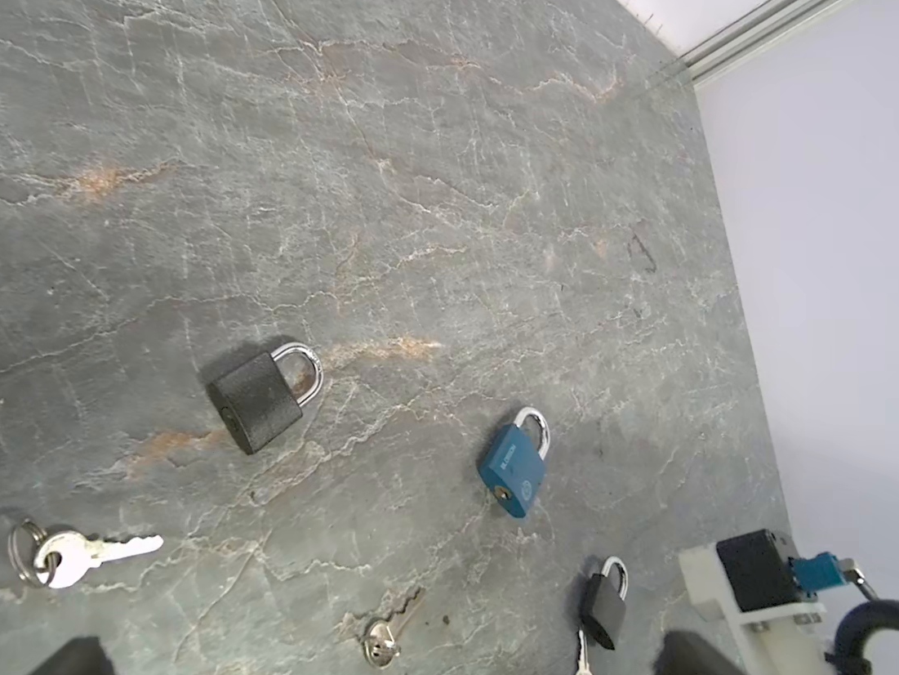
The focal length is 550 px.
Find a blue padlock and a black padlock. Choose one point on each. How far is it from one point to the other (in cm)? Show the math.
Blue padlock: pixel (512, 468), depth ≈ 30.9 cm
Black padlock: pixel (251, 393), depth ≈ 22.5 cm
Gap in the image plane ≈ 13.5 cm
Depth gap = 30.9 - 22.5 = 8.4 cm
Distance = sqrt(gap in the image plane^2 + depth gap^2) = sqrt(13.5^2 + 8.4^2) = 15.9 cm
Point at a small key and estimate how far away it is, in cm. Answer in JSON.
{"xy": [82, 553], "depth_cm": 18.6}
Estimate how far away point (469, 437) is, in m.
0.31
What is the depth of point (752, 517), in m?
0.53
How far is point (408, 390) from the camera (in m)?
0.29
